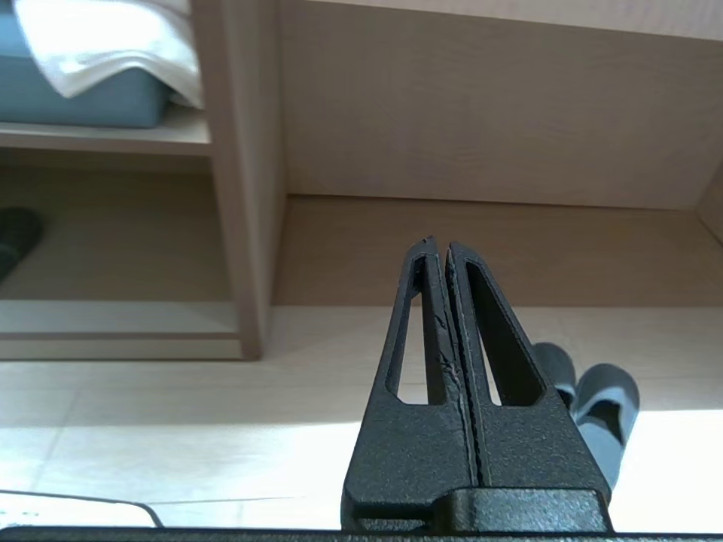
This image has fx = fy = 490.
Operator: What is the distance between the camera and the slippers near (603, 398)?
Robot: 0.790 meters.
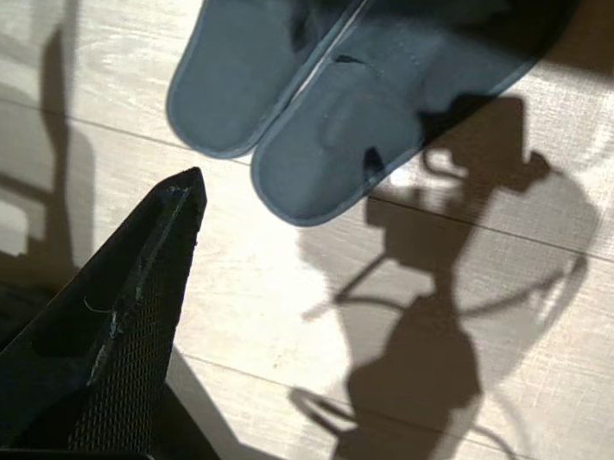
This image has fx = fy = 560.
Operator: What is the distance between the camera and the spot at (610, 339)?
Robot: 0.411 meters.
